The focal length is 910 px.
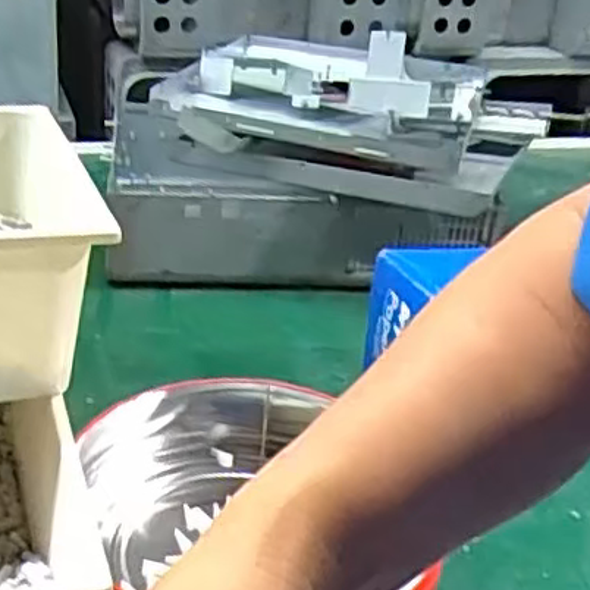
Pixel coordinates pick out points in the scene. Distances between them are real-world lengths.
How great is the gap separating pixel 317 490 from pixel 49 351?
12.74 inches

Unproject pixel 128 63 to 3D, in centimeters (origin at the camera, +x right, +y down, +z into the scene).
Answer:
(-22.8, -31.7, 123.4)

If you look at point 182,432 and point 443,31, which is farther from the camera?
point 443,31

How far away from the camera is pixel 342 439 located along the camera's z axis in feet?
0.82

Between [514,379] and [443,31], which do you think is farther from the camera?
[443,31]

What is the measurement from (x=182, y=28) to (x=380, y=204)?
1.670 feet

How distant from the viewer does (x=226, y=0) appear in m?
1.26

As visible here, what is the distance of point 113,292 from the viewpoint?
89.7 centimetres

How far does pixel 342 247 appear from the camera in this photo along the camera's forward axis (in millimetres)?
932

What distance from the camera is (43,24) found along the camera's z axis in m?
1.19

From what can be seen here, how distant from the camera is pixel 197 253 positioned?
0.90 metres

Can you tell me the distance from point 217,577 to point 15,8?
1.11m

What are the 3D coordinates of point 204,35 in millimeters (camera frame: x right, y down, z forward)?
(-127, -365, 1276)

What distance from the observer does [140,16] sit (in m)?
1.21

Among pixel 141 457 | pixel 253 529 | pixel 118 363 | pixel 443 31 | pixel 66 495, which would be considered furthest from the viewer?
pixel 443 31

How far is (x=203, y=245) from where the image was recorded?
0.90 m

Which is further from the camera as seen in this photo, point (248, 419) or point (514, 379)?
point (248, 419)

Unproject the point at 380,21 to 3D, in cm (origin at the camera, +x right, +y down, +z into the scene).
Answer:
(12.8, -40.9, 137.2)

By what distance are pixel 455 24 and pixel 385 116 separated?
55.9 cm

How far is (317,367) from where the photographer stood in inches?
32.79

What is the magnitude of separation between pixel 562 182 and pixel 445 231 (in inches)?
20.68

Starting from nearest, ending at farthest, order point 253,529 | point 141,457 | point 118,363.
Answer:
point 253,529 → point 141,457 → point 118,363

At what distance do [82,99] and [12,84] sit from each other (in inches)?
9.05
